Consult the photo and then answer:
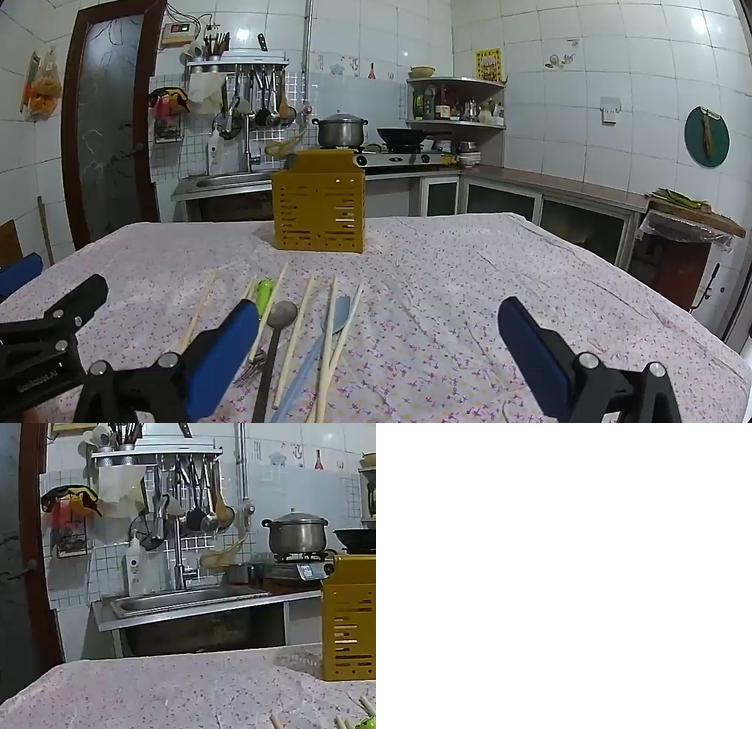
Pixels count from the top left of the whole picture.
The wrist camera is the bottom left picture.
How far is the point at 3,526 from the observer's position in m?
1.463

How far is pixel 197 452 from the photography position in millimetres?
1579

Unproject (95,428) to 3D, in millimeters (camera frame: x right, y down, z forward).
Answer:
(-430, -650, 1448)

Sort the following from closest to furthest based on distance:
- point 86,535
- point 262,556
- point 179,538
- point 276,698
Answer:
point 276,698 → point 86,535 → point 179,538 → point 262,556

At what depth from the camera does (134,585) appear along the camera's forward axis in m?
1.554

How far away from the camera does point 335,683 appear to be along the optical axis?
1.382 feet

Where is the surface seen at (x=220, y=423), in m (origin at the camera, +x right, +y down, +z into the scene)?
(0.127, -0.788, 1.717)

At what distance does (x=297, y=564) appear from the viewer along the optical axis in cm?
131.6

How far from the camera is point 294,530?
1426 millimetres

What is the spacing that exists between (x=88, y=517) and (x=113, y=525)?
4.73 inches

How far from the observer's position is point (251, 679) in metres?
0.468

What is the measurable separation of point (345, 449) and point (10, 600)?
1.999 metres

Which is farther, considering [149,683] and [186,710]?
[149,683]

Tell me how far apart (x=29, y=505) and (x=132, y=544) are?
1.707 feet

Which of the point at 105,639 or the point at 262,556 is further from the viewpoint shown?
the point at 262,556

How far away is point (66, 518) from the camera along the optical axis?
149.3cm

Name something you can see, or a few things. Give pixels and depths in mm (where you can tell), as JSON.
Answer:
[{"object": "sink", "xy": [180, 601]}, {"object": "steel pot", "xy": [294, 534], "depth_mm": 1428}]

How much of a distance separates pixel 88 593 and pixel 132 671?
1057 millimetres
